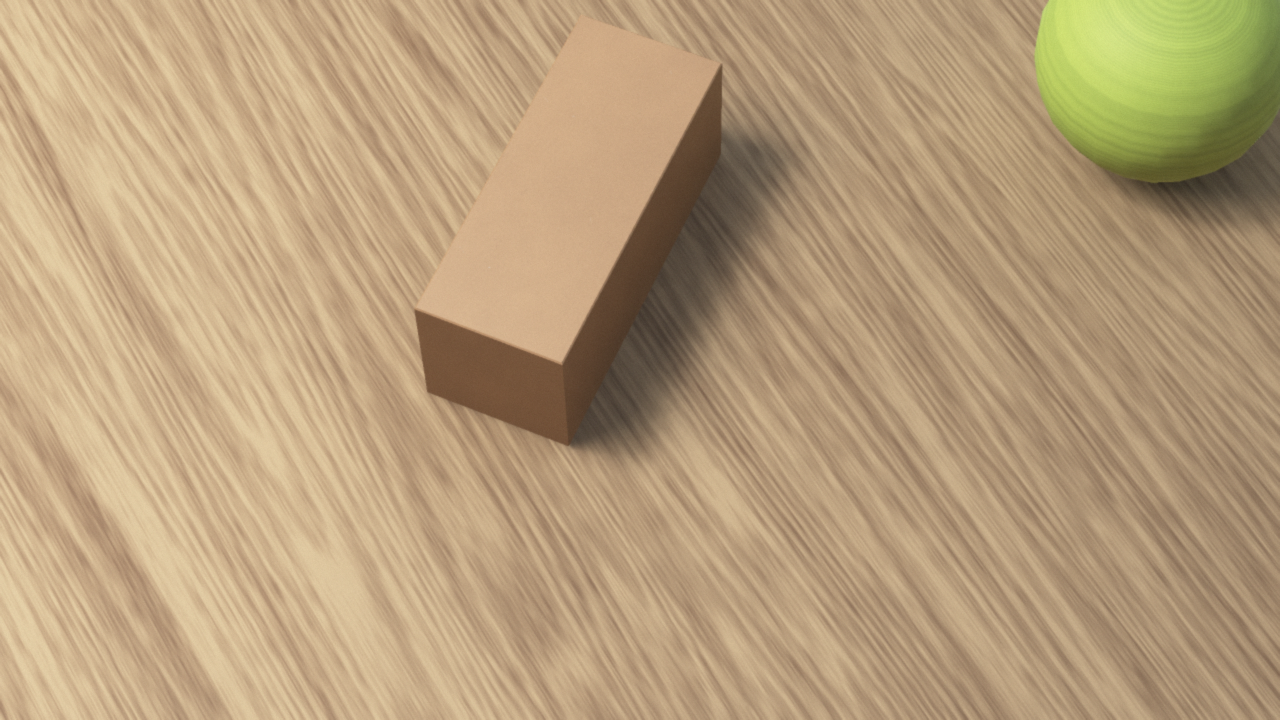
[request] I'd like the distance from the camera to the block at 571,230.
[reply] 788mm
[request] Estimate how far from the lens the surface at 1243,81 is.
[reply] 799mm
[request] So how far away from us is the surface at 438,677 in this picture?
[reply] 770mm
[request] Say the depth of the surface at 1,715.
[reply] 767mm
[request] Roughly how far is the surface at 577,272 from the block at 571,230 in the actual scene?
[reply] 14mm
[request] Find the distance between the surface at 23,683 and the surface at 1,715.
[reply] 10mm
